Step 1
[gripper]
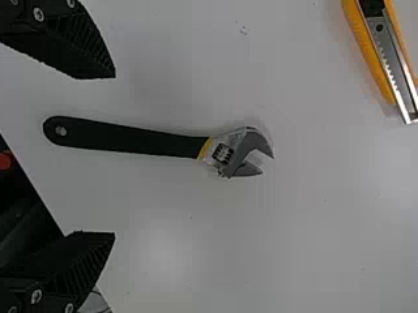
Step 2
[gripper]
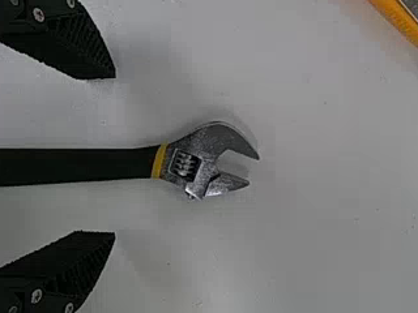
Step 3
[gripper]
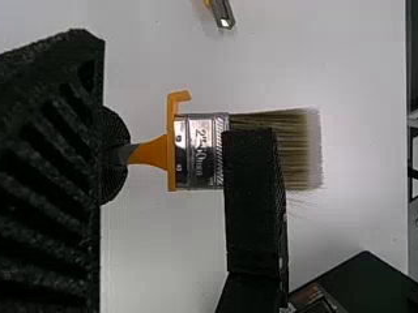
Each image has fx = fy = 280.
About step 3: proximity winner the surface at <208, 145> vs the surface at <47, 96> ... The surface at <47, 96>
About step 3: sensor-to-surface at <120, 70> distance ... 0.275 metres
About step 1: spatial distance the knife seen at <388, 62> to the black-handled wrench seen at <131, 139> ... 0.223 metres
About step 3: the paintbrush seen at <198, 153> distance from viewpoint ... 0.156 metres
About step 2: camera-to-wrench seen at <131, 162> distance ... 0.181 metres
